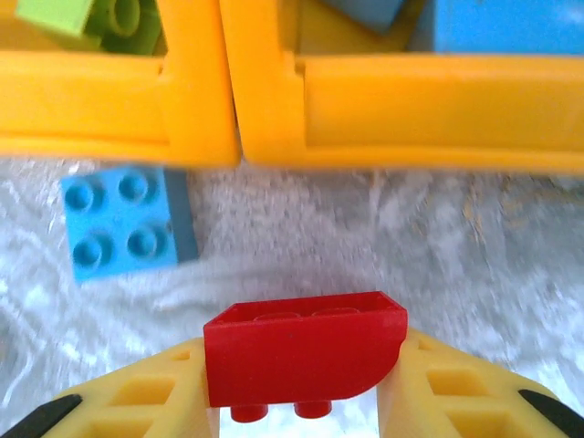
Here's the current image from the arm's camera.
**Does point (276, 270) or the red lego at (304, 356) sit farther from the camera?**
Point (276, 270)

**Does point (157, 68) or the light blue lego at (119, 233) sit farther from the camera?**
The light blue lego at (119, 233)

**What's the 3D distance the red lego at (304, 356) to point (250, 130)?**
5.2 cm

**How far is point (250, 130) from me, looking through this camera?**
7.8 cm

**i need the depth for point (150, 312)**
12.1 cm

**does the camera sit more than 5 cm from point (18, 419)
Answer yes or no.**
Yes

